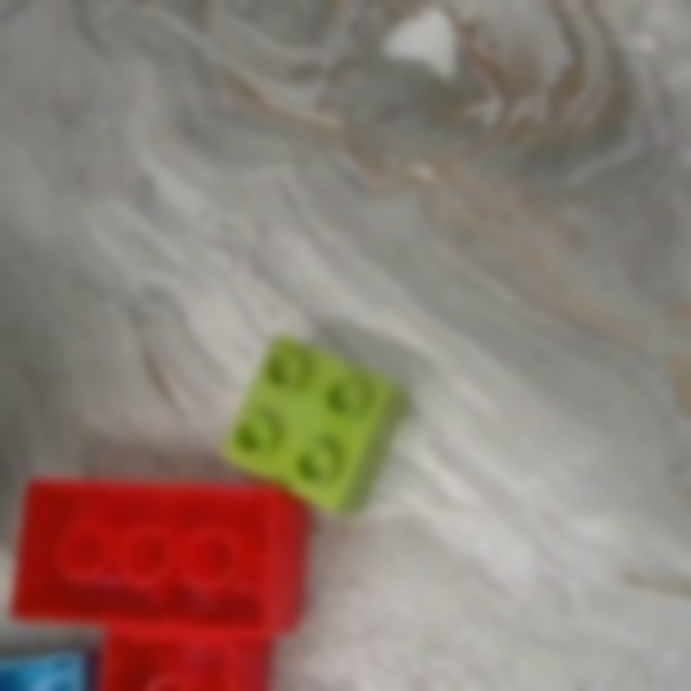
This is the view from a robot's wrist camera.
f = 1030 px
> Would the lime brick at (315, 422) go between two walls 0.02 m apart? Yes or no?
No
